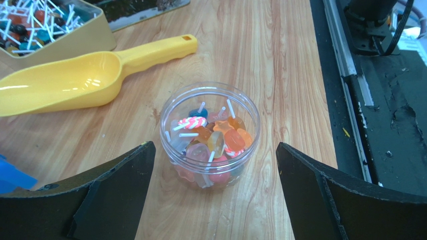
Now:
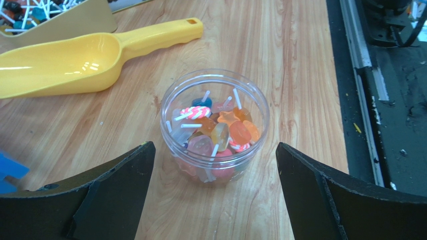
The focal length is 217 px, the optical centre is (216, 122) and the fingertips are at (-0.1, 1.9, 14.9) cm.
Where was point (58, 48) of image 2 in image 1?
[62, 67]
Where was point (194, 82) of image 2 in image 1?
[190, 94]
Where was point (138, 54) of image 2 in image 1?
[137, 70]
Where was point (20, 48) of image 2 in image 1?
[27, 68]
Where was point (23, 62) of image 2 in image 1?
[30, 81]
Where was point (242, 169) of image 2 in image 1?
[238, 174]
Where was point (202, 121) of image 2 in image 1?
[198, 130]
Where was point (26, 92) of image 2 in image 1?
[33, 109]
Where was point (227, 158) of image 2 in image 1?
[222, 163]
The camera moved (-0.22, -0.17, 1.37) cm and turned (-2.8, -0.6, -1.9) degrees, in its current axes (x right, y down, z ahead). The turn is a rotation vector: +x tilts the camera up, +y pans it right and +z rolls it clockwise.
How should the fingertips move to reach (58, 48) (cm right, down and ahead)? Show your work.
Match in image 1: (62, 67)
Lens distortion: small
With the camera's turn undone = (62, 67) rotated by (2.8, 0.6, 1.9) degrees = (65, 51)
Shift in x = 65 − 58 = 7 px, too small to triangulate
Depth by eye ≈ 21.4 cm
Right of the camera ≈ -15.8 cm
Down from the camera ≈ -7.4 cm
From the fingertips = (right, down, depth) − fingertips = (-15.8, -7.4, 21.4) − (-0.1, 1.9, 14.9) = (-15.7, -9.3, 6.5) cm
Between the fingers? no
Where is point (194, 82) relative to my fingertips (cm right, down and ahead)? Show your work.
Match in image 1: (190, 94)
Lens distortion: small
With the camera's turn undone = (190, 94) rotated by (2.8, 0.6, 1.9) degrees = (193, 82)
Shift in x = 193 − 194 = -1 px, too small to triangulate
Depth by eye ≈ 18.3 cm
Right of the camera = (x − centre x) × depth ÷ focal length = (194 − 216) × 18.3 ÷ 217 = -1.9 cm
Down from the camera = (y − centre y) × depth ÷ focal length = (82 − 122) × 18.3 ÷ 217 = -3.4 cm
From the fingertips = (right, down, depth) − fingertips = (-1.9, -3.4, 18.3) − (-0.1, 1.9, 14.9) = (-1.8, -5.3, 3.4) cm
Between the fingers? no
